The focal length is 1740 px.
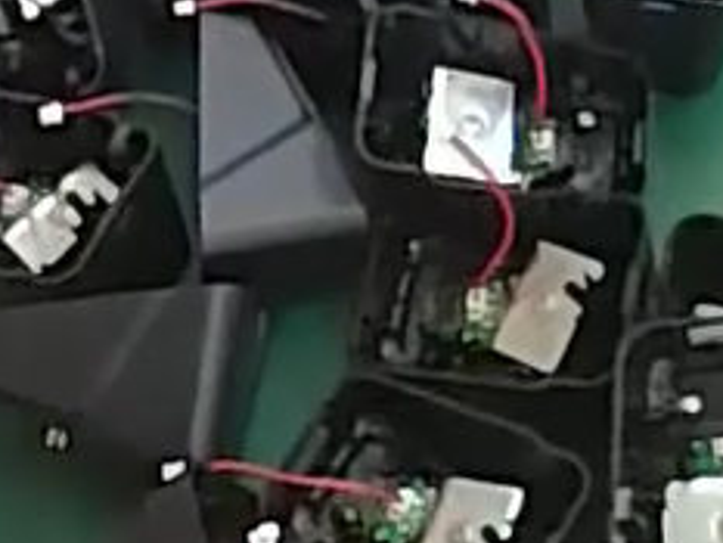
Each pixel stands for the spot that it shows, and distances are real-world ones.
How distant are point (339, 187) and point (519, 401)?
0.07 metres

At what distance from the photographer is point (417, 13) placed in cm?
41.4

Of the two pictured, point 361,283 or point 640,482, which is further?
point 361,283

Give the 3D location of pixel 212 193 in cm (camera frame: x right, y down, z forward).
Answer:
(-3.3, -1.7, 38.7)

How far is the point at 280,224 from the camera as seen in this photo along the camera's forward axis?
1.297 feet

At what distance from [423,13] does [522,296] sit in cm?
7.2

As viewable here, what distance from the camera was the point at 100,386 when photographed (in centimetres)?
38.3

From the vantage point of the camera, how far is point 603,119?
0.42m

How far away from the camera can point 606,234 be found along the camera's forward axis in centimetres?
39.0

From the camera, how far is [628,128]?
41.8 centimetres

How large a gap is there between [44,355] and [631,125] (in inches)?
5.78

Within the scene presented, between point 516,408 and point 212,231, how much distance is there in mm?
78

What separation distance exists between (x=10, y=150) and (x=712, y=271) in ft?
0.58

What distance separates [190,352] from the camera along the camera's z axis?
377 mm

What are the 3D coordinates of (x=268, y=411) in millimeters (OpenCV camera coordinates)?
(-22, 33, 422)

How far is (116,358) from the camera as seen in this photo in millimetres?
381

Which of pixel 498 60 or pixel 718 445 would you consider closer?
pixel 718 445

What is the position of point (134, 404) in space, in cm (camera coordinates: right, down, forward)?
(-4.8, 2.9, 38.2)

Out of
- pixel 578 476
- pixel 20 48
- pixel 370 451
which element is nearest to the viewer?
pixel 578 476

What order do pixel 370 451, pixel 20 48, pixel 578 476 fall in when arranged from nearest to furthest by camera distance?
pixel 578 476
pixel 370 451
pixel 20 48

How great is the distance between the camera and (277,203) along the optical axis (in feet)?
1.30

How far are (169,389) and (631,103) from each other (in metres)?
0.13

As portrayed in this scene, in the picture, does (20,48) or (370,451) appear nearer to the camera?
(370,451)
